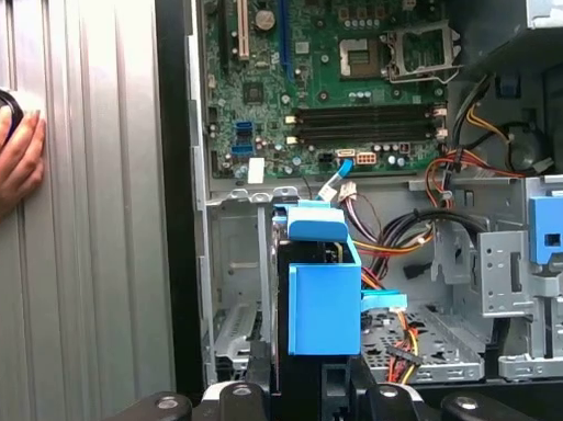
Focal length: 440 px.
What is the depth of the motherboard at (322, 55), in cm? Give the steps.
Real size: about 24.7 cm
Edges: (205, 59), (454, 52)
Size in the image = sqrt((454 - 205)^2 + (59 - 52)^2) = 249 px
Depth = focal length * real size / size in the image = 440 * 24.7 / 249 = 43.6 cm
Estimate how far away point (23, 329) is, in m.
0.475
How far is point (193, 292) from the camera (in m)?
0.295
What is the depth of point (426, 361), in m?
0.331
